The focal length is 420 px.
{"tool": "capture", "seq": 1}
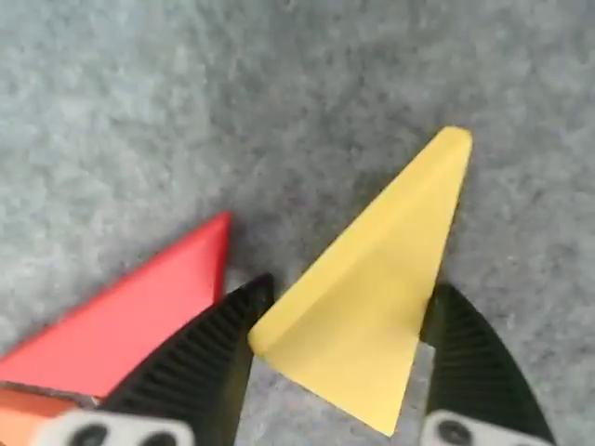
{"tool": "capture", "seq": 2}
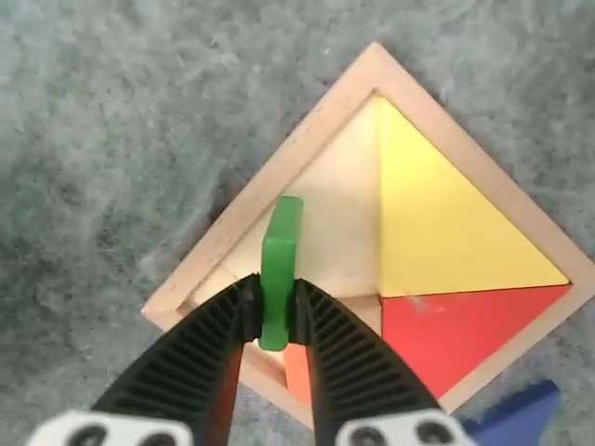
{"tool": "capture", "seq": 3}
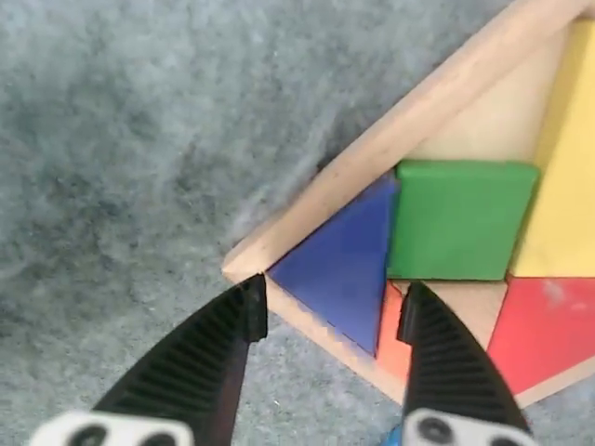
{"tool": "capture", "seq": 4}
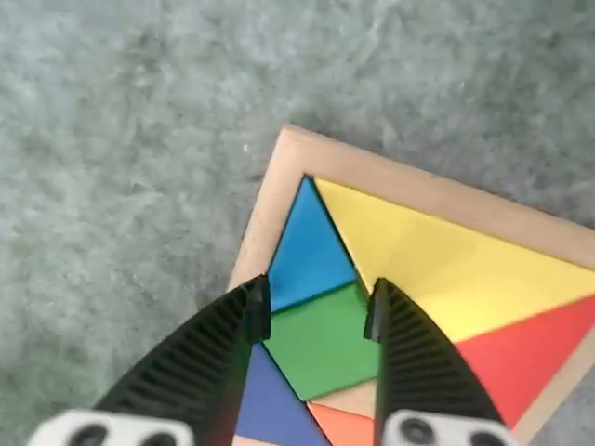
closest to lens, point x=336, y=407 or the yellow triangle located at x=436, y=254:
The yellow triangle located at x=436, y=254.
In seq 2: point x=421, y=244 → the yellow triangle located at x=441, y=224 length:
9 millimeters.
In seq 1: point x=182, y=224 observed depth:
112 millimeters.
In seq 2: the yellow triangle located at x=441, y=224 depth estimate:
144 millimeters.
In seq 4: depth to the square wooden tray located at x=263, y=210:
120 millimeters.
